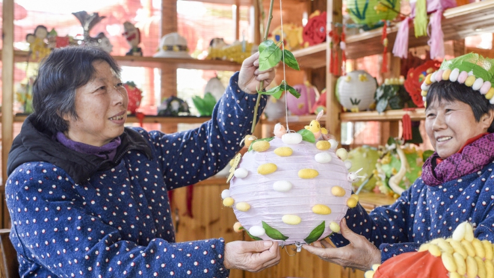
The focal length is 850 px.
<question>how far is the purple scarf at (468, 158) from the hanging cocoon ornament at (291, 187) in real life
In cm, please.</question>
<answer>57 cm</answer>
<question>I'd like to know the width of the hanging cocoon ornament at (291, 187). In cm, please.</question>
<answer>25 cm</answer>
